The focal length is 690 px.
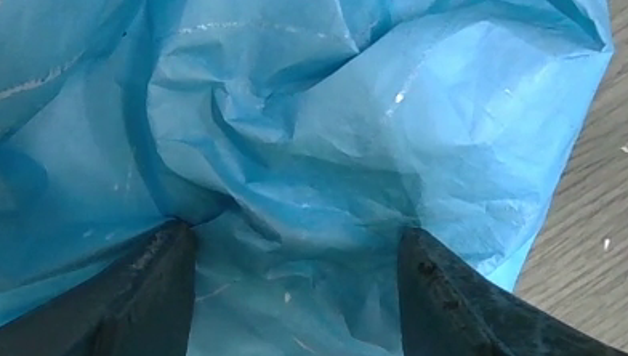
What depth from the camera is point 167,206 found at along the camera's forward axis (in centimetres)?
13.6

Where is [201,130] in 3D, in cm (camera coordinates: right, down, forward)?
(-2.1, -0.9, 13.0)

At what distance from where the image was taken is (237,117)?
12.8 cm

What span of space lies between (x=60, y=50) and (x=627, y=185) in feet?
0.436

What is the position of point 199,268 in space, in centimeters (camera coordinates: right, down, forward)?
(-2.4, 1.8, 14.2)

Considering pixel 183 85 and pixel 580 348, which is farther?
pixel 183 85

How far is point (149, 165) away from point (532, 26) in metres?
0.077

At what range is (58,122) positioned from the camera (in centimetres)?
12.8

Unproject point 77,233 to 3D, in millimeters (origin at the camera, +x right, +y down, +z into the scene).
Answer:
(-45, 10, 130)

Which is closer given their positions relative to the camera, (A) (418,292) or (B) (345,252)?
(A) (418,292)

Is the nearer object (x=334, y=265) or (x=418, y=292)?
(x=418, y=292)

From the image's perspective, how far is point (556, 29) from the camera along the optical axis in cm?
13.0

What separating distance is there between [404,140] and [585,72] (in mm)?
37

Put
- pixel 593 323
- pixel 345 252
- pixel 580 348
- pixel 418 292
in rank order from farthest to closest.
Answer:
pixel 593 323, pixel 345 252, pixel 418 292, pixel 580 348

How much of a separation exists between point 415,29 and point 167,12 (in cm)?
4.7

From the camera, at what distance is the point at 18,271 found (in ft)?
0.411

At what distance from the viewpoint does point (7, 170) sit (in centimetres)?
12.6

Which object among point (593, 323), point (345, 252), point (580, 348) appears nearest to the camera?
point (580, 348)

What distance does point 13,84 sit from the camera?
0.121 metres

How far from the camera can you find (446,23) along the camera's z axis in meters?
0.128

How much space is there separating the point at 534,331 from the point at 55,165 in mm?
89

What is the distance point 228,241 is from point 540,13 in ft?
0.245

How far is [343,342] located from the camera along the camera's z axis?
0.465 ft
